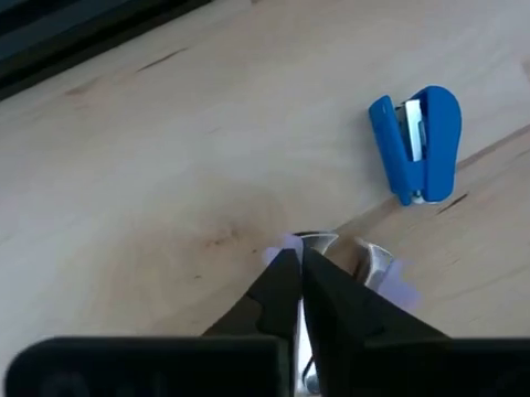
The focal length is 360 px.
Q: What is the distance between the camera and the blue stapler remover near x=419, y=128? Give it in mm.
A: Its depth is about 119 mm.
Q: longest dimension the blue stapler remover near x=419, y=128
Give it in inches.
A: It's about 1.4 in long.
